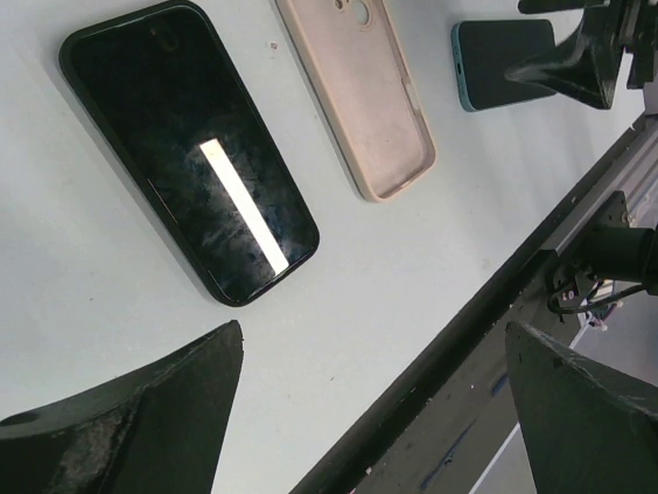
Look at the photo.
<question>Estimate the camera's range to the black phone at (152,71).
(A) 21.8 centimetres (B) 12.1 centimetres</question>
<answer>A</answer>
<question>State the lateral offset of the black phone at (152,71) with respect to the gripper tips.
(A) 10.6 centimetres right (B) 10.6 centimetres left</question>
<answer>B</answer>
<question>How far does the TCP still need to travel forward to reach the level of the beige phone case at (348,48)?
(A) 22.7 centimetres (B) 11.5 centimetres</question>
<answer>A</answer>
<question>how far left-right is the beige phone case at (348,48) relative to the hand
Report lengths in centimeters.</question>
<answer>1.7 centimetres left</answer>
